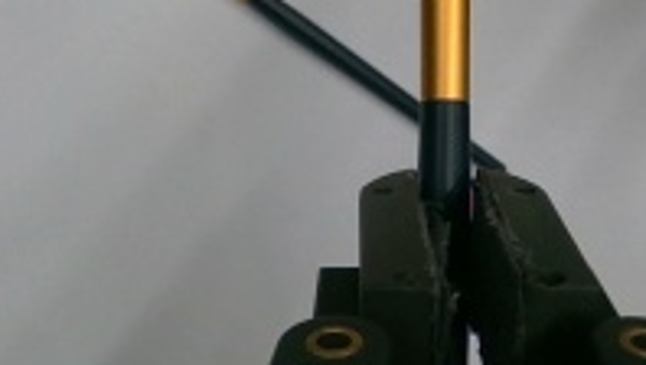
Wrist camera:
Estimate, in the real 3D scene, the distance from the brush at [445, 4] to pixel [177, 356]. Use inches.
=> 6in.
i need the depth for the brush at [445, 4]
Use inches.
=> 4in.
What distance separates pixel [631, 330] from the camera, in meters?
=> 0.07m.
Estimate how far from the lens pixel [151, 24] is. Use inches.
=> 10in.
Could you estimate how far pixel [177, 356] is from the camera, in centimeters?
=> 21cm.
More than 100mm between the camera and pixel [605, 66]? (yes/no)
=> Yes.
